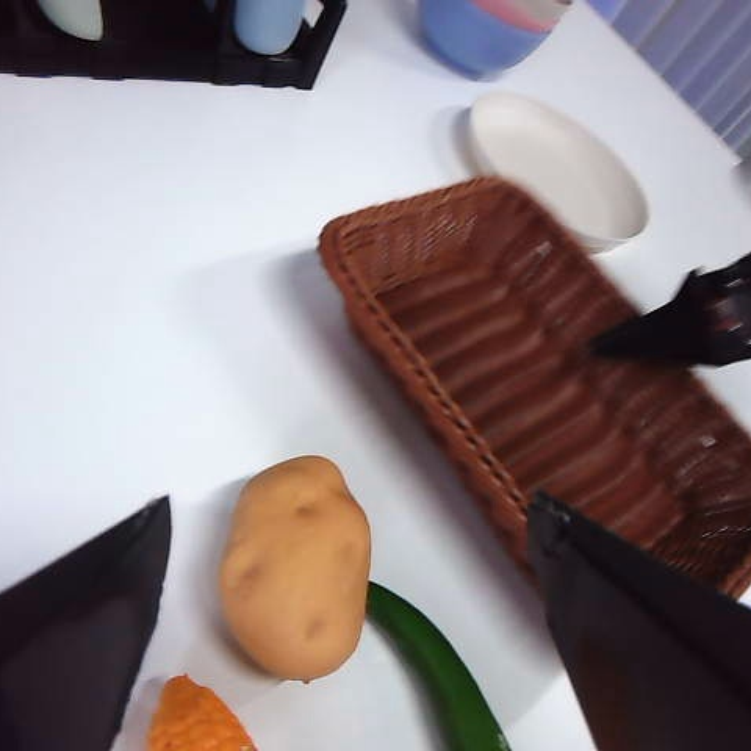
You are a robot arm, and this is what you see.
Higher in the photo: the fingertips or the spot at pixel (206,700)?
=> In the photo, the fingertips appear higher than the spot at pixel (206,700).
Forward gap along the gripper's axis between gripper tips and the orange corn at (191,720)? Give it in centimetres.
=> 8.8cm in the pointing direction.
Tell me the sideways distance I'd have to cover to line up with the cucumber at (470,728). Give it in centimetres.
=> My estimate is 5.3cm to the right.
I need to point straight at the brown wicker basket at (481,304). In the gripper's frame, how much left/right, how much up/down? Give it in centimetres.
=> It's 9.3cm to the right and 5.8cm down.
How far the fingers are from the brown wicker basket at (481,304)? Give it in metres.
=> About 0.397m.
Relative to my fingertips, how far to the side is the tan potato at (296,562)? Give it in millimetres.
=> 22mm to the left or so.
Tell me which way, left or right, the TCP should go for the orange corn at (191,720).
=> Left, judging by the image.
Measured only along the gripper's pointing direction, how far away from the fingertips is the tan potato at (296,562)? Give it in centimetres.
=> About 12.9cm, forward only.
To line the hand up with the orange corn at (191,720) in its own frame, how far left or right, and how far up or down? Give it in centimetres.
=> It's 5.9cm to the left and 14.0cm down in the gripper's frame.
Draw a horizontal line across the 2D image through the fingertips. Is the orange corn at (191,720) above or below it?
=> The orange corn at (191,720) appears below the fingertips in the 2D image.
